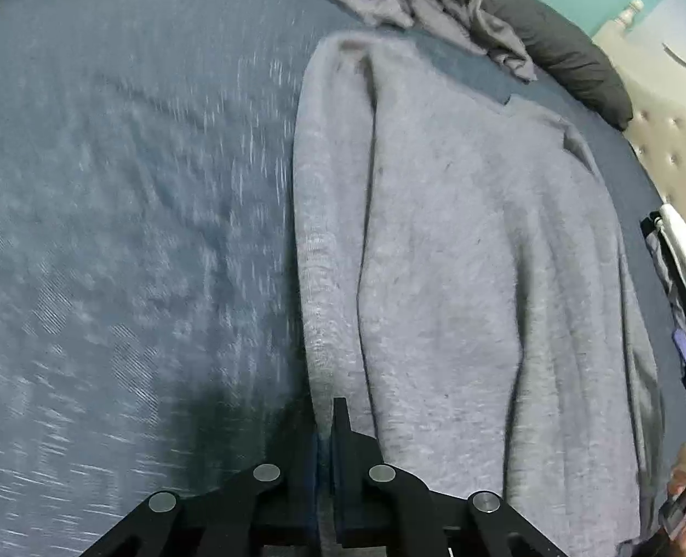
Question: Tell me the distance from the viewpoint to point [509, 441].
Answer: 19.6 centimeters

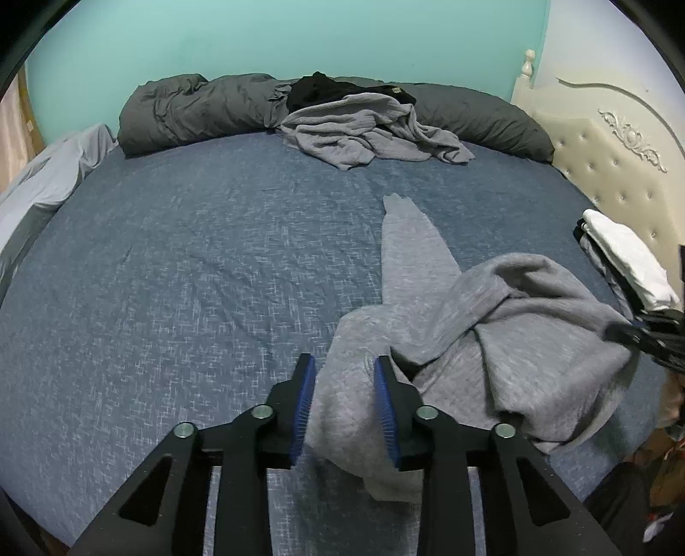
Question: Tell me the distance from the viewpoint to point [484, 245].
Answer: 47.4 centimeters

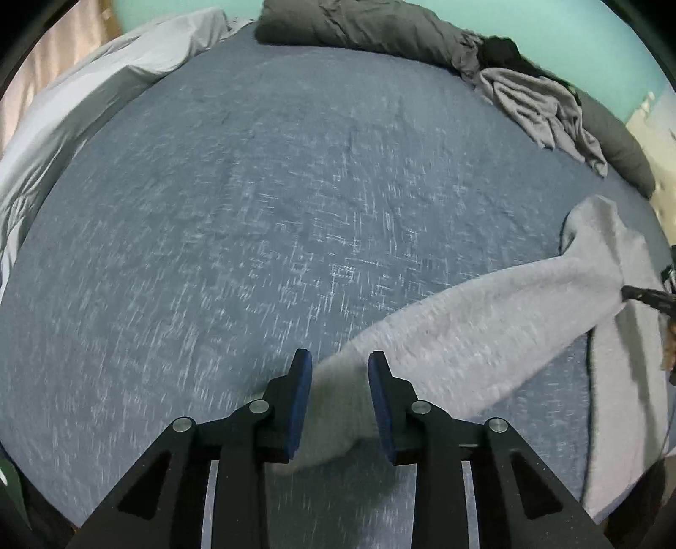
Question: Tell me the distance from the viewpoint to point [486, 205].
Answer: 27.1 centimeters

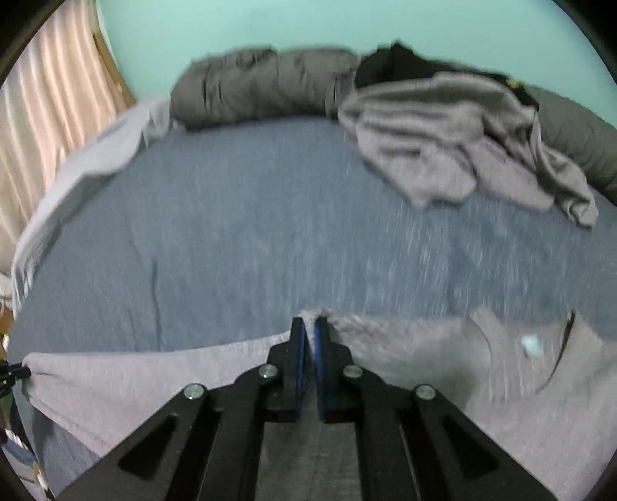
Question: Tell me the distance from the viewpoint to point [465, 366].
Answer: 10.4 centimeters

